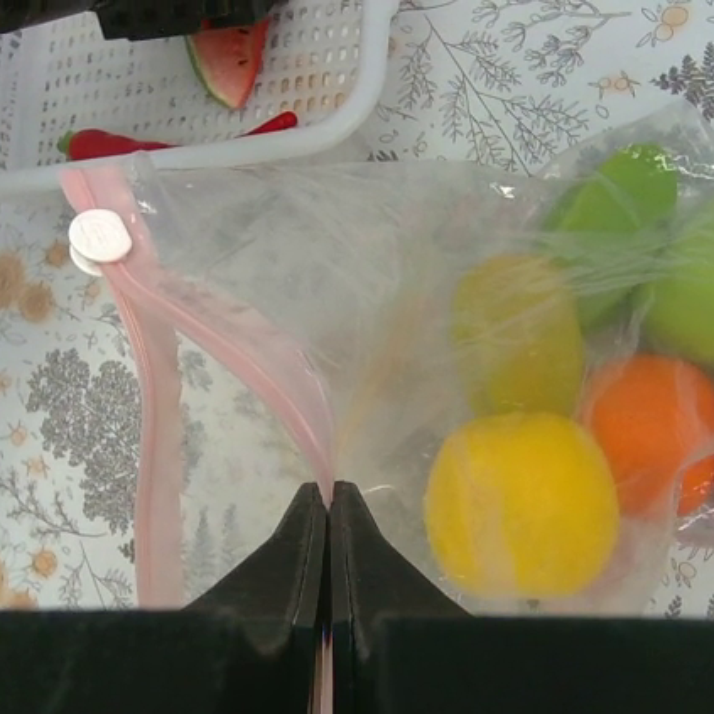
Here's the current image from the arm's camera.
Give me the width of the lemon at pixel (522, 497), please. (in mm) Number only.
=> 78
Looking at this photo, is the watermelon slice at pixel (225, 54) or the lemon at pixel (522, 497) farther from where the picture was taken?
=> watermelon slice
